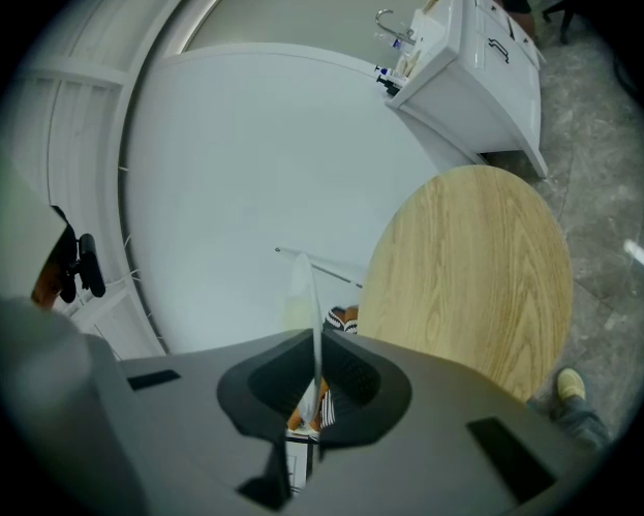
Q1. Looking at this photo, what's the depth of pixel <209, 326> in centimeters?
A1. 128.3

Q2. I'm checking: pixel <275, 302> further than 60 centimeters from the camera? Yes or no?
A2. Yes

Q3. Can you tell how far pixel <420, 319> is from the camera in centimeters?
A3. 24.4

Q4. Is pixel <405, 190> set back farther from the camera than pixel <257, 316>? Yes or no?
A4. No

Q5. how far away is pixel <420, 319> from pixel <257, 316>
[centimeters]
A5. 121.5

